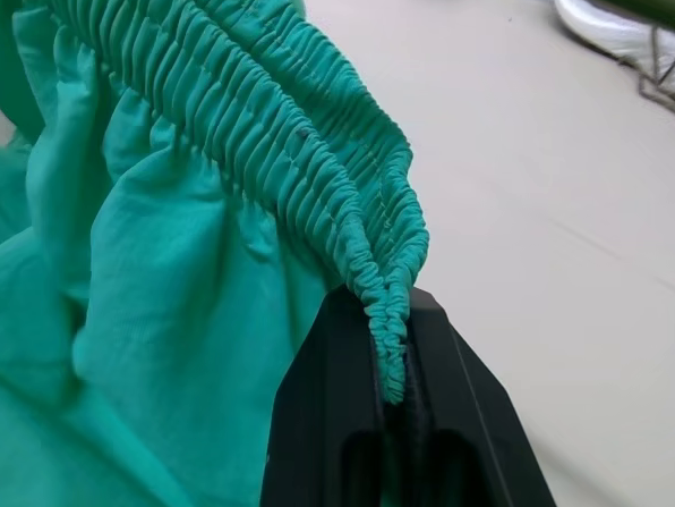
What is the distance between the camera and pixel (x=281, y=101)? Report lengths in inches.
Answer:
Around 3.6 in
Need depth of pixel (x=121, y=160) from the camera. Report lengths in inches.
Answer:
Around 4.0 in
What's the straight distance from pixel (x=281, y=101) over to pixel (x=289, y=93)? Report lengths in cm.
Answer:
Around 0.6 cm
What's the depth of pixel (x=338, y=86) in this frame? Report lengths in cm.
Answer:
Around 9.6 cm
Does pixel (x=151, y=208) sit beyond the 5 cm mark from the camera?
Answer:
Yes
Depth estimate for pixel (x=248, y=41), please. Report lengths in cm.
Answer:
Around 9.4 cm
